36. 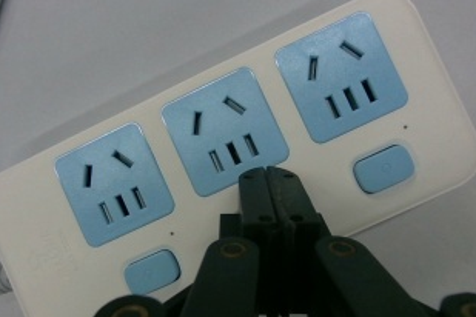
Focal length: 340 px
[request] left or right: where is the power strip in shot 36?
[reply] right
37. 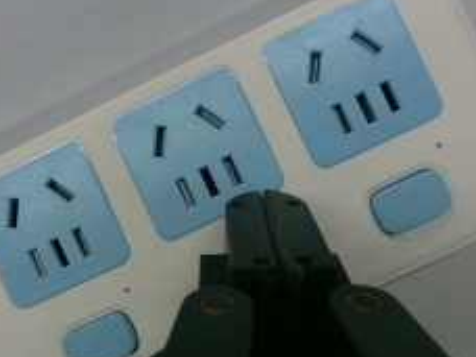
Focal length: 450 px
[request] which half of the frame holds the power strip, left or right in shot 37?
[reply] right
